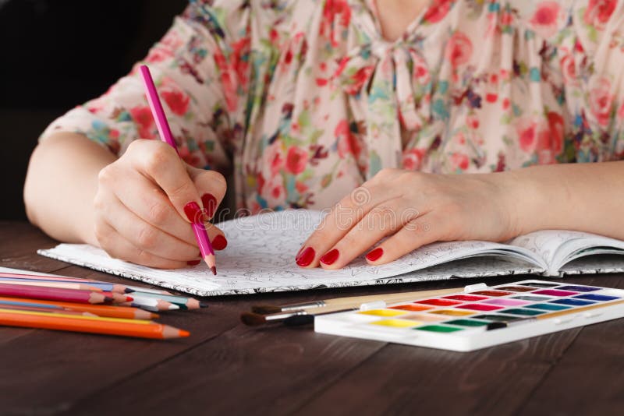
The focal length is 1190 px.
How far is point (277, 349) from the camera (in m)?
0.627
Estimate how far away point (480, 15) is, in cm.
113.9
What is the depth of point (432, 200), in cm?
81.7
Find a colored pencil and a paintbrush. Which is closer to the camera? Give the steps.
Colored pencil: at (171, 142), depth: about 79.7 cm
Paintbrush: at (351, 301), depth: about 68.4 cm
Depths: 68.4 < 79.7
Closer: paintbrush
